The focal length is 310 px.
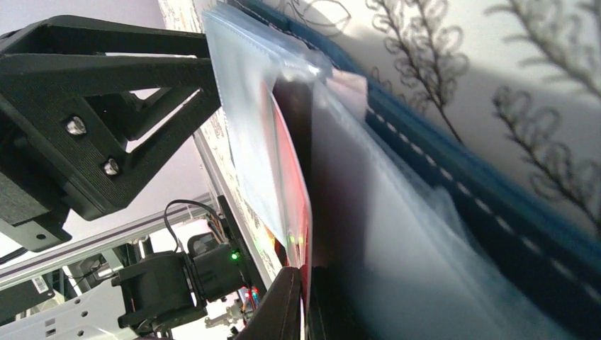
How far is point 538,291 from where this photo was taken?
0.043 m

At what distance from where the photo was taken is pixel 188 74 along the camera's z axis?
0.125 meters

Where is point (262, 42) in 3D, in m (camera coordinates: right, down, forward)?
(-0.011, -0.036, 0.084)

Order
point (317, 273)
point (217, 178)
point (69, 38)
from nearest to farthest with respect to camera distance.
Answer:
point (317, 273)
point (69, 38)
point (217, 178)

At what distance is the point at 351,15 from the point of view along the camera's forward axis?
61 millimetres

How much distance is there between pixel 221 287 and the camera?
1.246ft

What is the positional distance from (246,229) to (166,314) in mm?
128

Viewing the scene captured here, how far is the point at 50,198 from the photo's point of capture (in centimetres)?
11.5

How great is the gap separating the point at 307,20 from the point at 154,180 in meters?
0.657

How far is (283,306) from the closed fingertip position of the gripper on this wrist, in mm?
30

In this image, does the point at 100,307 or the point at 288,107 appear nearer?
the point at 288,107

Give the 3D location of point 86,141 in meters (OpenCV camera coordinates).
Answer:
(-0.086, -0.012, 0.120)

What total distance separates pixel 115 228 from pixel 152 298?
397 millimetres

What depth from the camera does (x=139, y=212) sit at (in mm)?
668

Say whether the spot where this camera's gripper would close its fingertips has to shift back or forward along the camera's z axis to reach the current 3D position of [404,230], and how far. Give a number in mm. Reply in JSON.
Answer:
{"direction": "back", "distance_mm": 38}

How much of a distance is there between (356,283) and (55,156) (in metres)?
0.117

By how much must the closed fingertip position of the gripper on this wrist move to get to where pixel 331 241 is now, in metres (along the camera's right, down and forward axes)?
(0.006, -0.015, -0.010)

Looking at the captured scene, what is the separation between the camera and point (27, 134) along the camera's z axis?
0.347 feet

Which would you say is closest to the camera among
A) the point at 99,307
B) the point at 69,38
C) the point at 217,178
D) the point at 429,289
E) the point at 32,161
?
the point at 429,289

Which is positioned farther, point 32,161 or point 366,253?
point 32,161

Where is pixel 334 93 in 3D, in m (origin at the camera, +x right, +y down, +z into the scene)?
(0.007, -0.018, 0.068)

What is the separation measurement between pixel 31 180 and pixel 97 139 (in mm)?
26

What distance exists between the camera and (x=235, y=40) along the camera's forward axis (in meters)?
0.099

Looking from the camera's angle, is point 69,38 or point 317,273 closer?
point 317,273

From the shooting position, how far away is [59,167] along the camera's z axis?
0.116 meters

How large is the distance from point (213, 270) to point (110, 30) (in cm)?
30.6

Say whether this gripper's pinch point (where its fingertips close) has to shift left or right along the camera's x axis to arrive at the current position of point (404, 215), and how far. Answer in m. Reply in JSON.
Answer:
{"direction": "right", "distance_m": 0.017}
